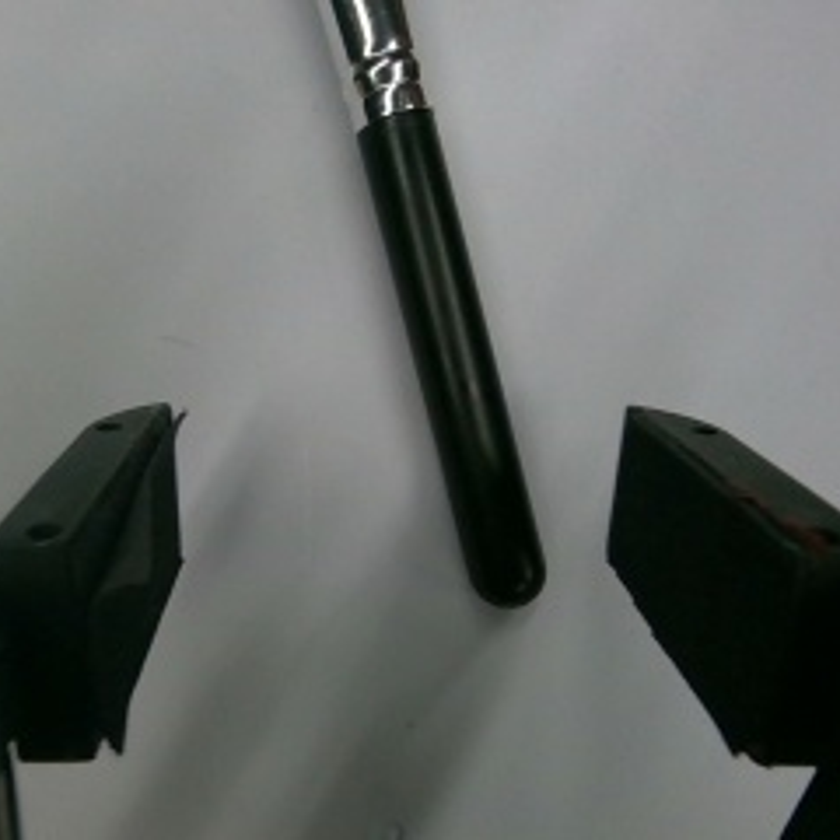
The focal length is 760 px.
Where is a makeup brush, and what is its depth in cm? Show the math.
Pixel: (446, 330)
Edges: (403, 309), (478, 290)
Apparent size = √((478 − 403)² + (309 − 290)²) = 77 px
Real size ≈ 1.1 cm
Distance from the camera = focal length × real size ÷ apparent size = 760 × 1.1 ÷ 77 = 10.9 cm
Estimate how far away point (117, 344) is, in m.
0.116
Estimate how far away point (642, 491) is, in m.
0.091
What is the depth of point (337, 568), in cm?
11.9
